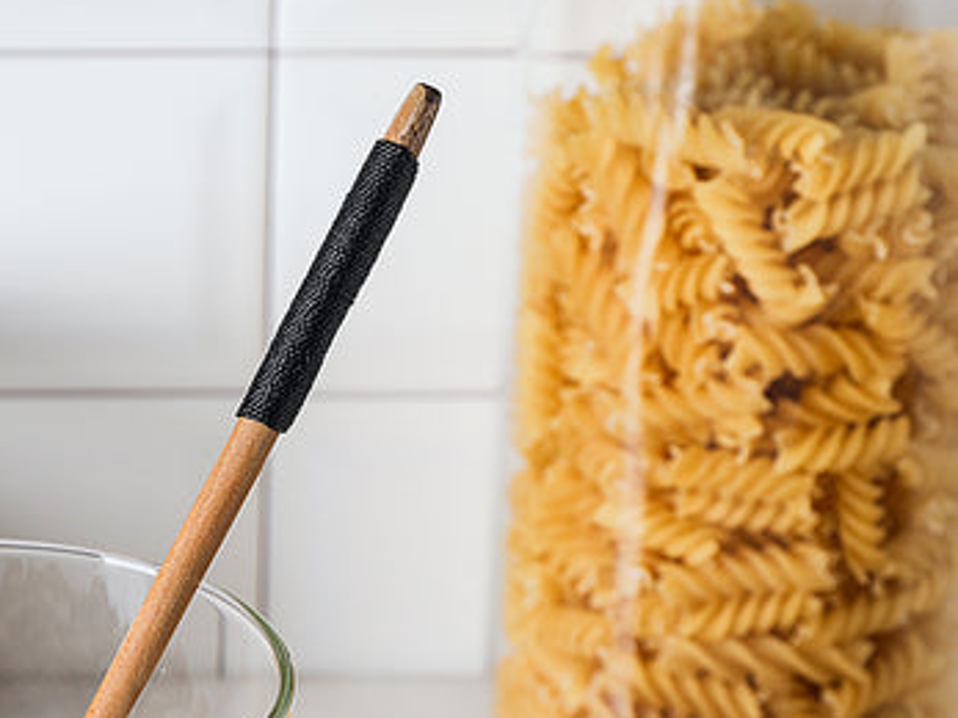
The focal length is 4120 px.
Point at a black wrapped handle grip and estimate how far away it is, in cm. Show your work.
Position in the image: (329, 285)
Edge pixels: (260, 423), (401, 147)
Span in the image = √((401 - 260)² + (423 - 147)²) = 310 px
Physical span ≈ 5.2 cm
Distance = focal length · physical span / span in the image = 4120 · 5.2 / 310 = 69.1 cm
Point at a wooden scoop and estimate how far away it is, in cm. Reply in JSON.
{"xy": [202, 523], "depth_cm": 71.4}
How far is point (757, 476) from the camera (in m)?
0.852
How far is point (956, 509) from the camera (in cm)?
87.0
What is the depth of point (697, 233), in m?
0.837
